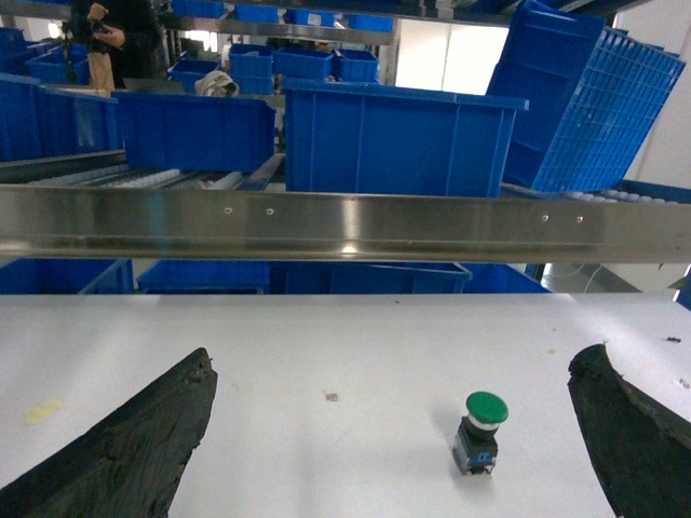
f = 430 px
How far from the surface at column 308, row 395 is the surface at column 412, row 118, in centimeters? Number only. 38.4
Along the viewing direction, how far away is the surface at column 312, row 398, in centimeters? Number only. 48.1
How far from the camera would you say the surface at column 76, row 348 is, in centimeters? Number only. 53.7
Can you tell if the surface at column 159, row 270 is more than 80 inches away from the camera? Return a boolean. false
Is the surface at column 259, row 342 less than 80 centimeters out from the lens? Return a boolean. true
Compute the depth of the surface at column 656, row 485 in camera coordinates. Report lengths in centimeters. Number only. 7.5
